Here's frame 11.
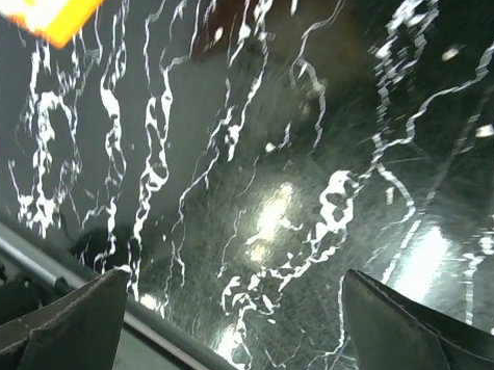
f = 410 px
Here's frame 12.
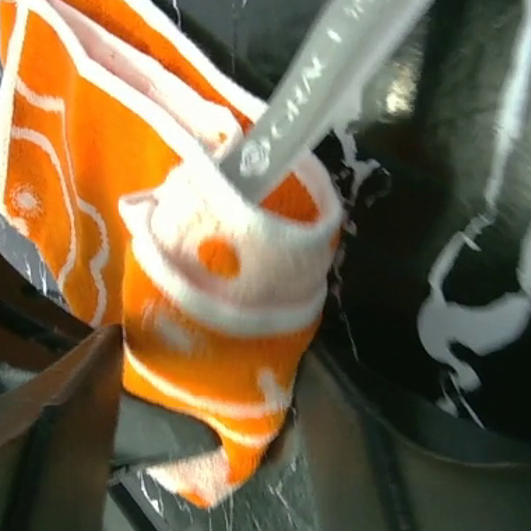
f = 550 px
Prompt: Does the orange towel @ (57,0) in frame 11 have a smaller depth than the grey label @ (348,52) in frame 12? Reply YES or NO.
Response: NO

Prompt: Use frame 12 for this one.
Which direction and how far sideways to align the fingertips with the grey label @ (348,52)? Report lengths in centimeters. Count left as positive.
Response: -3

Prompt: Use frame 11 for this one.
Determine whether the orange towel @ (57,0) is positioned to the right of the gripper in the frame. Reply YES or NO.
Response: NO

